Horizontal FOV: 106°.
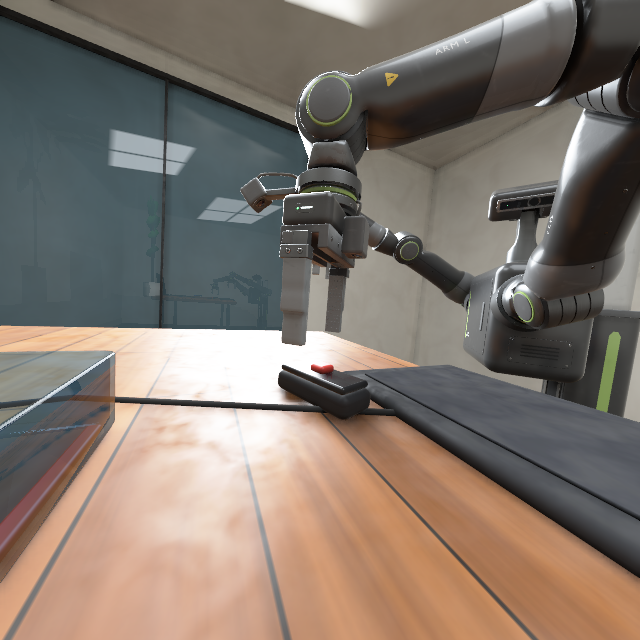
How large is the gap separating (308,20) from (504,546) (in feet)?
7.97

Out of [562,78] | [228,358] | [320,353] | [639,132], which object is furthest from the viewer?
[320,353]

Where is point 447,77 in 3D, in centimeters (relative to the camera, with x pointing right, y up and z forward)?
(10.8, 20.5, 20.2)

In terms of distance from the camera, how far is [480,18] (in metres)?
1.42

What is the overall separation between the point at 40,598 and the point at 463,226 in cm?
325.2

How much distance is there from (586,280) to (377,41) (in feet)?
7.14

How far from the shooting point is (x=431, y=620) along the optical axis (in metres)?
0.09

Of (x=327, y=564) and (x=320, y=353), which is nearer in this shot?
(x=327, y=564)

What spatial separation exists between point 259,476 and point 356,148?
0.983 ft

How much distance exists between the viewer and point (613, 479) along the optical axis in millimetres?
148

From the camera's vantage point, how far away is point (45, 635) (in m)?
0.07

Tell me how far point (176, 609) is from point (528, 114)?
10.819 ft

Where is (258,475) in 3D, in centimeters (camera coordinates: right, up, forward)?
(-3.9, -9.7, 14.9)

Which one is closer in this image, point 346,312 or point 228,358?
point 228,358

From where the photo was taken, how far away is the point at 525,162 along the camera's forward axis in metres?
2.13

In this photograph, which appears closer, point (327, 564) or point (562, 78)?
point (327, 564)

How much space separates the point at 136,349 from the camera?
16.62 inches

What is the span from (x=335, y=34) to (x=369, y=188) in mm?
1227

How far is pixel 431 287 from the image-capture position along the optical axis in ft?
9.76

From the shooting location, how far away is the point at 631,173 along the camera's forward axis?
0.26m

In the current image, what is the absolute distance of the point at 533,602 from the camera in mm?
94

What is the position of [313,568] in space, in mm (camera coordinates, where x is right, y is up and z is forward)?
(-3, -104, 100)

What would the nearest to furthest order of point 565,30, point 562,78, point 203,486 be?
point 203,486 → point 565,30 → point 562,78
